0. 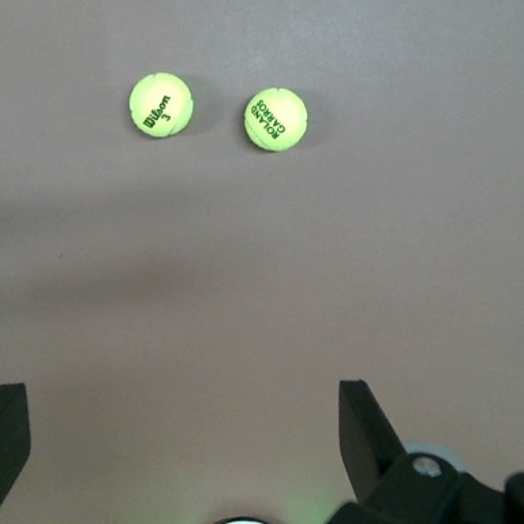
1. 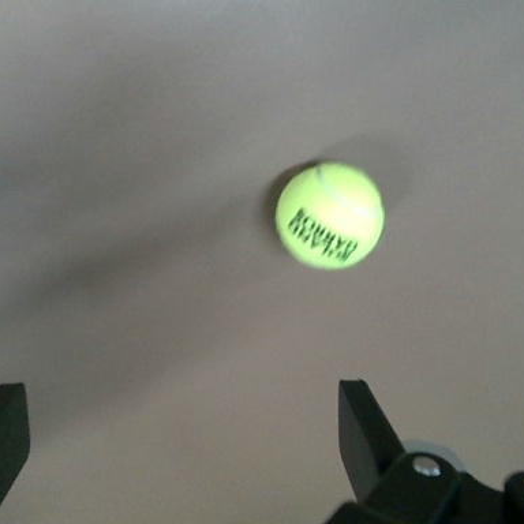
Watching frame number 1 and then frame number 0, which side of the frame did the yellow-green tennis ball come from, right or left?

Right.

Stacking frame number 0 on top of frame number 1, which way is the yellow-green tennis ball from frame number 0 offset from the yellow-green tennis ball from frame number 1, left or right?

Left.

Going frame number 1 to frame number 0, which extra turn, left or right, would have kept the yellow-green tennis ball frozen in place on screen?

Left.

